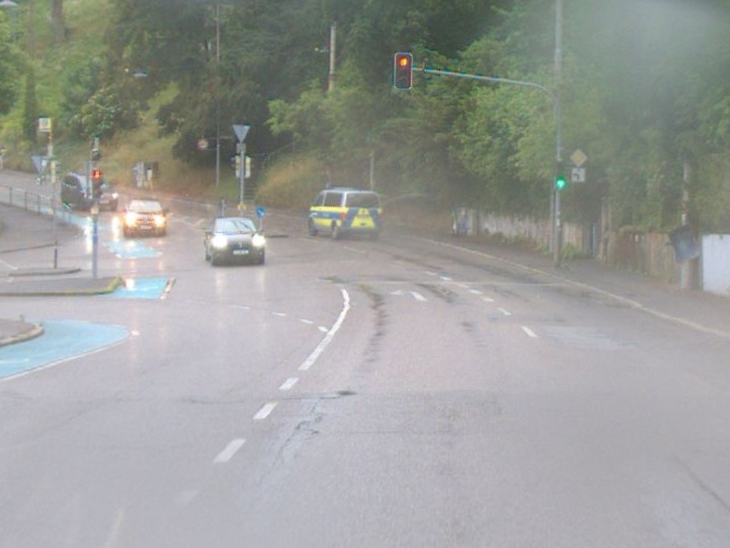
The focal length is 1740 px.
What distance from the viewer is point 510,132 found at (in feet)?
213

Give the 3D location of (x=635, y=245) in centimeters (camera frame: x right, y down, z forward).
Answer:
(811, -82, 5171)

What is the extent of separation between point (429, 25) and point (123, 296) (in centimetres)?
3590

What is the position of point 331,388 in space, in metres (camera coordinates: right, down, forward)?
(-0.35, 1.15, 18.49)

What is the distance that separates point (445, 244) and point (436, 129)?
6396 millimetres

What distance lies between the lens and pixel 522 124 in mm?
64266

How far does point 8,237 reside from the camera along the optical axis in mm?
73920

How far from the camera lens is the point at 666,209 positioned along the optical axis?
159ft

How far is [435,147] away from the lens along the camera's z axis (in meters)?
73.0

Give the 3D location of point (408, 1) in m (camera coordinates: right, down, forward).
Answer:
(1.90, -11.30, 75.83)

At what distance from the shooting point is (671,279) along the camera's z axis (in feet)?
152

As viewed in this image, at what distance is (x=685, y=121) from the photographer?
42426 millimetres

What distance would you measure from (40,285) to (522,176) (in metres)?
19.4

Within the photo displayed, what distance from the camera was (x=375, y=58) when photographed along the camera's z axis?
78.4 m

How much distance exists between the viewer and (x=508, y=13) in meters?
73.4
